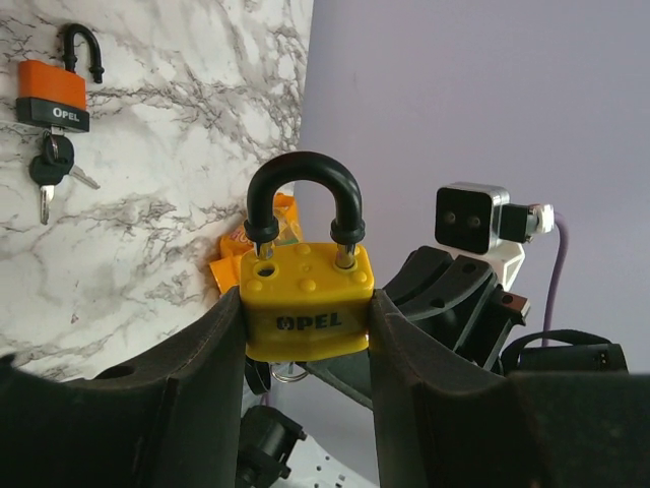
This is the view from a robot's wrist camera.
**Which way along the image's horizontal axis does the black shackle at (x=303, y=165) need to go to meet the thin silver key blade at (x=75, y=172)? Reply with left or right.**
left

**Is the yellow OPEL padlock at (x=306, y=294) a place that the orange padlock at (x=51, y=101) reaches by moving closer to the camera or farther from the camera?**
closer

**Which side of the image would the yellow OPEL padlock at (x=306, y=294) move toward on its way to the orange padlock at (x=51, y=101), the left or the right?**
left

